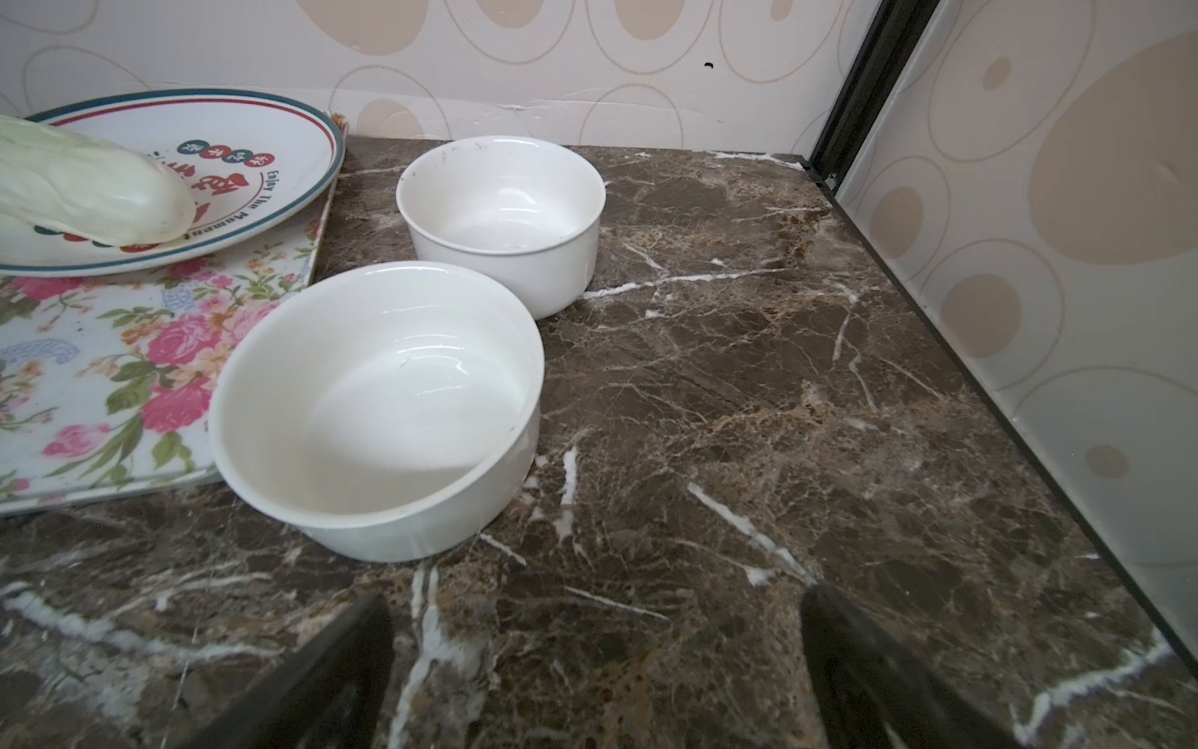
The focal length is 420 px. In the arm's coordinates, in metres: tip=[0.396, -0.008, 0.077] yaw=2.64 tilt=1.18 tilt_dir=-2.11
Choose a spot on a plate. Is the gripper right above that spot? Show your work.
Plate: pixel (291, 135)
Spot straight below the gripper: (583, 664)
Offset right in the picture ≈ -0.216 m
Offset up in the picture ≈ 0.286 m
Picture right, in the arm's axes = (cos(yaw), sin(yaw)) = (cos(2.64), sin(2.64)) = (-0.877, 0.481)
Picture up, in the arm's axes = (-sin(yaw), cos(yaw)) = (-0.481, -0.877)
Move = offset right * picture right + offset up * picture up = -0.216 * (-0.877, 0.481) + 0.286 * (-0.481, -0.877) = (0.052, -0.355) m
Goal = tip + move = (0.396, -0.008) + (0.052, -0.355) = (0.448, -0.363) m
Length of the move = sqrt(0.052^2 + (-0.355)^2) = 0.359 m
Lined up (within 0.02 m)? 0.359 >= 0.02, so no
